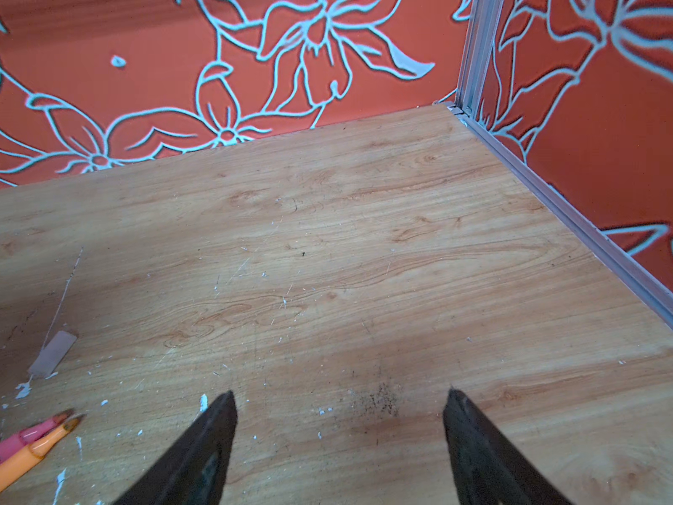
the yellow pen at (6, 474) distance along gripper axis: 5.0 cm
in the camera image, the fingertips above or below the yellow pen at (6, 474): above
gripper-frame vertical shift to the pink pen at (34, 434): down 13.2 cm
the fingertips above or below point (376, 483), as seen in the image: above
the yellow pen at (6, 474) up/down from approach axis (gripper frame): down 13.9 cm
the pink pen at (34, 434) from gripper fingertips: 27.7 cm
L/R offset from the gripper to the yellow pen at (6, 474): left 23.4 cm
